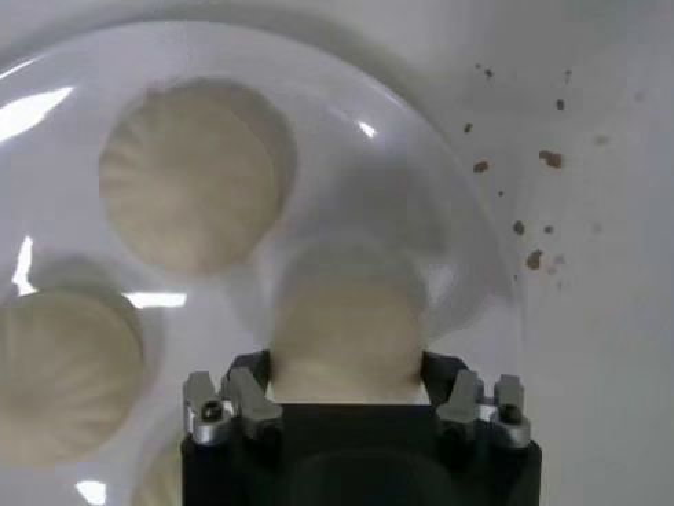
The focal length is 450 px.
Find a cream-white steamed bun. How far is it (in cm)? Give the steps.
Pixel: (189, 178)
Edge pixels: (184, 89), (195, 274)
Size in the image = sqrt((195 - 184)^2 + (274 - 89)^2) = 185 px
Actual size ≈ 8.6 cm
Depth = focal length * actual size / size in the image = 450 * 8.6 / 185 = 20.9 cm
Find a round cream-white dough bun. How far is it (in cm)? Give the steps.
Pixel: (41, 374)
Edge pixels: (42, 292), (42, 465)
Size in the image = 465 - 292 = 173 px
Actual size ≈ 7.5 cm
Depth = focal length * actual size / size in the image = 450 * 7.5 / 173 = 19.5 cm
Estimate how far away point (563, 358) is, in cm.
25.7
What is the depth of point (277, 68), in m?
0.20
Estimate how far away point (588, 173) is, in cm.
24.8
